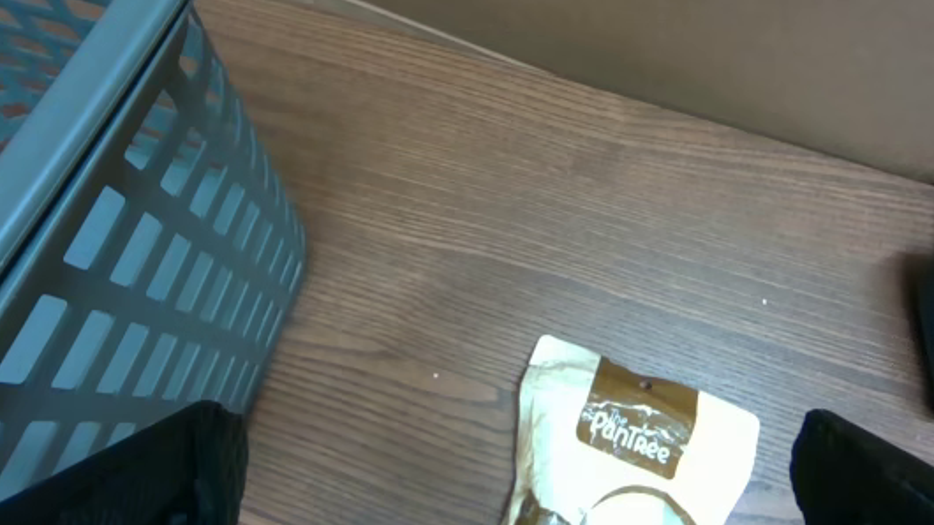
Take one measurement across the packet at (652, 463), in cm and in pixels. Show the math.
Actual span ~ 14.9 cm
Endpoints: (517, 441), (748, 479)
Span in pixels = sqrt((748 - 517)**2 + (479 - 441)**2) = 234 px
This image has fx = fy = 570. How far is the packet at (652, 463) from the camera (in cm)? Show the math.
Distance from the camera = focal length * actual span / span in pixels = 570 * 14.9 / 234 = 36.3 cm
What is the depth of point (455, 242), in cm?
42.7
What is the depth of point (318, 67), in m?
0.479
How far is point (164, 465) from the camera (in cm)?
7.7
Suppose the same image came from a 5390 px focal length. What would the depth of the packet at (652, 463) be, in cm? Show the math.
Distance from the camera = focal length * actual span / span in pixels = 5390 * 14.9 / 234 = 343.2 cm
